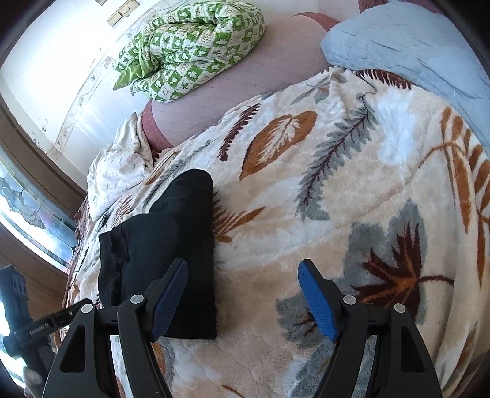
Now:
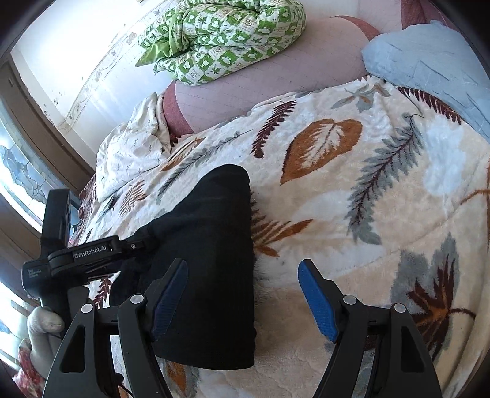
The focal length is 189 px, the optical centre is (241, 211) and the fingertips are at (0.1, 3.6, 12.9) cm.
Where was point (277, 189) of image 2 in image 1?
[237, 185]
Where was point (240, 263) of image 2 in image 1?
[204, 253]
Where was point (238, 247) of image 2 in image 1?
[203, 241]
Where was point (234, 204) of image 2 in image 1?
[197, 203]
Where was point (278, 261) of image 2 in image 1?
[231, 246]
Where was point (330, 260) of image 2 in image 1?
[279, 240]
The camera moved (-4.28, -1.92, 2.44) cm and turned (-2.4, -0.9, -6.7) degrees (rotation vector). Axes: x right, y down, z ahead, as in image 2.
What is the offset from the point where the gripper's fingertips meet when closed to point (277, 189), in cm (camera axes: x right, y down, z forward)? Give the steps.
Same point in image 1: (237, 185)
Lens distortion: small
Without the rotation = (237, 185) rotated by (2.4, 0.9, 6.7) degrees = (243, 177)
Disparity in x = 243 - 277 = -34 px
Pixels from centre = 243 - 241 = 2 px
Depth = (focal length * move right - pixels from centre * move ahead) / disparity = (189 * (-4.28) - 2 * 2.44) / (-34) = (-808.92 - 4.88) / (-34) = -813.8 / (-34) = 23.9 cm
Right of the camera = (x - centre x) * depth / focal length = (277 - 241) * 23.9 / 189 = 4.6 cm
Down from the camera = (y - centre y) * depth / focal length = (189 - 211) * 23.9 / 189 = -2.8 cm
From the fingertips = (right, down, depth) - fingertips = (4.6, -2.8, 23.9) - (0.1, 3.6, 12.9) = (4.5, -6.4, 11.0) cm
Is that point where the fingertips would close? no
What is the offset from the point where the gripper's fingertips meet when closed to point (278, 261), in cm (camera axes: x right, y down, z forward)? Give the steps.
Same point in image 1: (231, 246)
Lens distortion: small
Without the rotation = (231, 246) rotated by (2.4, 0.9, 6.7) degrees = (231, 237)
Disparity in x = 231 - 278 = -47 px
Pixels from centre = 231 - 241 = -10 px
Depth = (focal length * move right - pixels from centre * move ahead) / disparity = (189 * (-4.28) - (-10) * 2.44) / (-47) = (-808.92 - (-24.4)) / (-47) = -784.52 / (-47) = 16.7 cm
Right of the camera ≈ 3.4 cm
Down from the camera ≈ 4.6 cm
From the fingertips = (right, down, depth) - fingertips = (3.4, 4.6, 16.7) - (0.1, 3.6, 12.9) = (3.3, 1.0, 3.8) cm
Is that point where the fingertips would close? no
